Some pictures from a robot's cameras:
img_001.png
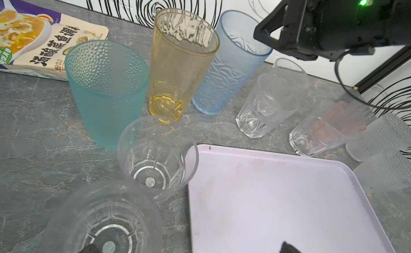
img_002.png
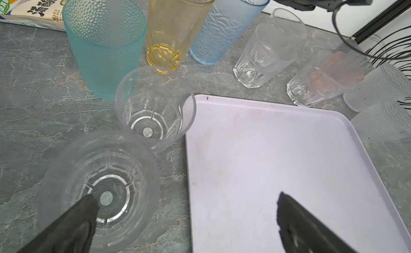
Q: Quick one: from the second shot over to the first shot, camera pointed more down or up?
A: Up.
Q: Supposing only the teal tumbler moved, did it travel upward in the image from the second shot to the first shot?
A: No.
